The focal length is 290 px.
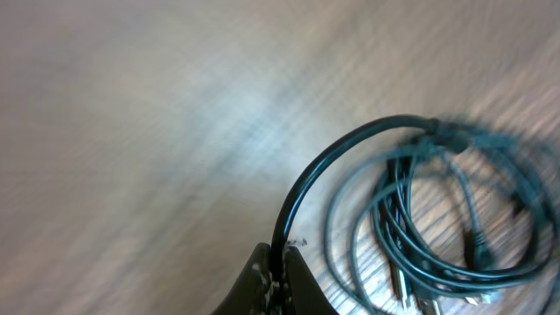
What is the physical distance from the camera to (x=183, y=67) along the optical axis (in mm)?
194

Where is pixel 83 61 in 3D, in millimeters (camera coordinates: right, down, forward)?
(-131, -64, 189)

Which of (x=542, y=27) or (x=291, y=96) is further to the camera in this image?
(x=542, y=27)

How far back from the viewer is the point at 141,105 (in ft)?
0.619

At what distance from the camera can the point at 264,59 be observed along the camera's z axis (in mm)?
199

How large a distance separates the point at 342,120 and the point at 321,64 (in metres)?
0.042

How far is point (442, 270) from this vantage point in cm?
18.7

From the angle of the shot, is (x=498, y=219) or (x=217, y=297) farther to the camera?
(x=498, y=219)

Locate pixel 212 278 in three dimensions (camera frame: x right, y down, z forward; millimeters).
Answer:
(-42, 76, 179)

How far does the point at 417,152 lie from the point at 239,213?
12.9 centimetres

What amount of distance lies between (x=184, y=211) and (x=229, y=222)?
0.029 metres

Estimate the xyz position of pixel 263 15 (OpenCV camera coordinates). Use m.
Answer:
(-0.012, -0.101, 0.203)

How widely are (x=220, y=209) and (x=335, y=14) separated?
0.161 metres

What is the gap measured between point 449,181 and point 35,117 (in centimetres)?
28.0

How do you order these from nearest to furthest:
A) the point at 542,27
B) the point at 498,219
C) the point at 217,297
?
the point at 217,297 → the point at 498,219 → the point at 542,27

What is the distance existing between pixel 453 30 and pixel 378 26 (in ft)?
0.197

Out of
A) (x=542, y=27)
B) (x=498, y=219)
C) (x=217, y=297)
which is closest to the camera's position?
(x=217, y=297)

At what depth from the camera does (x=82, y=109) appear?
0.185 m

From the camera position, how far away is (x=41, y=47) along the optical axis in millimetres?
188

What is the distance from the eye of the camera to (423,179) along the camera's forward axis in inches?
7.82

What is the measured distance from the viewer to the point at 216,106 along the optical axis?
0.193 m

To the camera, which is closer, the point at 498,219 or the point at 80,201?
the point at 80,201

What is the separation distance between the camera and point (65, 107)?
0.184 metres
